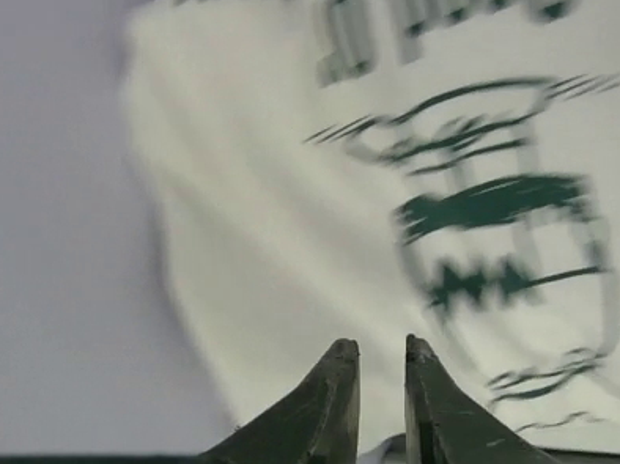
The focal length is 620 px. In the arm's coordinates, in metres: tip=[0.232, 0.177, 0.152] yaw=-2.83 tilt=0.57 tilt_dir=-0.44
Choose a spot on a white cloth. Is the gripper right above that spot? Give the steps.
White cloth: at (513, 173)
Spot straight below the gripper: (501, 205)
Gap right in the image ≈ 0.004 m
Gap up in the image ≈ 0.012 m
Image right, in the arm's axes = (cos(yaw), sin(yaw)) = (cos(-2.83), sin(-2.83)) = (-0.952, -0.307)
Image up, in the arm's axes = (-sin(yaw), cos(yaw)) = (0.307, -0.952)
Move = gap right × image right + gap up × image up = 0.004 × (-0.952, -0.307) + 0.012 × (0.307, -0.952) = (0.000, -0.013) m
Target = tip + move = (0.232, 0.177) + (0.000, -0.013) = (0.232, 0.164) m
Distance to move = √(0.000² + (-0.013)²) = 0.013 m
Lined up (within 0.02 m)? 0.013 < 0.02, so yes
